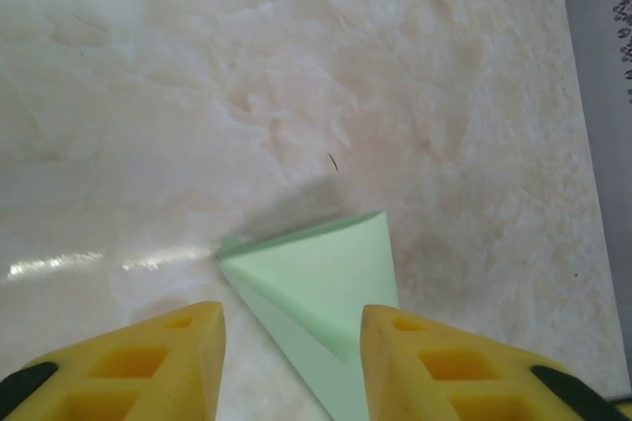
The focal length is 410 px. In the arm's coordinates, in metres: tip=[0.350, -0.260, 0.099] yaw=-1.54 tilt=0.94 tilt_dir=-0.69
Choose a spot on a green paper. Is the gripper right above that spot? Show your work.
Green paper: pixel (308, 282)
Spot straight below the gripper: (144, 294)
Offset right in the picture ≈ 0.064 m
Offset up in the picture ≈ 0.004 m
Picture right, in the arm's axes = (cos(yaw), sin(yaw)) = (cos(-1.54), sin(-1.54)) = (0.031, -1.000)
Picture up, in the arm's axes = (-sin(yaw), cos(yaw)) = (1.000, 0.031)
Move = offset right × picture right + offset up × picture up = 0.064 × (0.031, -1.000) + 0.004 × (1.000, 0.031) = (0.006, -0.064) m
New position = tip + move = (0.350, -0.260) + (0.006, -0.064) = (0.356, -0.324) m
Length of the move = √(0.006² + (-0.064)²) = 0.064 m
Lined up (within 0.02 m)? 0.064 ≥ 0.02, so no
